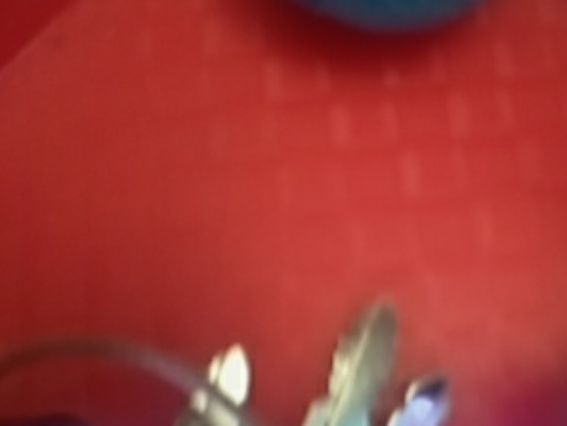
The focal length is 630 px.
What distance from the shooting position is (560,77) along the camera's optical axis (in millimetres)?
83

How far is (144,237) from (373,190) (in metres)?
0.029

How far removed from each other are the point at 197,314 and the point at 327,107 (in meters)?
0.032

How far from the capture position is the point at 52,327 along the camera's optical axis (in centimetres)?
7.9

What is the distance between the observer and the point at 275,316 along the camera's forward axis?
7.6 cm

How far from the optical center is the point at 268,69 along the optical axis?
0.087 metres

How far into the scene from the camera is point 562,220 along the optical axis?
0.252 ft

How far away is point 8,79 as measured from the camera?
91 mm

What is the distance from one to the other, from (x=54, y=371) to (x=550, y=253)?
6.2cm

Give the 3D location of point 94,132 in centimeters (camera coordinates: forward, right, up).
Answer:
(8.7, -2.5, 1.1)

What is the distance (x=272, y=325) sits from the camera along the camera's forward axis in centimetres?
7.6

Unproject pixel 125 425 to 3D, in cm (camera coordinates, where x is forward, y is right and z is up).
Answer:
(7.4, -1.8, -2.4)

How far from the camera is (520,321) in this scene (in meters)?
0.073

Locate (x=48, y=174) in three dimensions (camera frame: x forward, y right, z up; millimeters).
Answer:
(85, -31, 5)

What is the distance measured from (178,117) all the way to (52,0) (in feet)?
0.085

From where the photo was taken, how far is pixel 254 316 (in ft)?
0.251
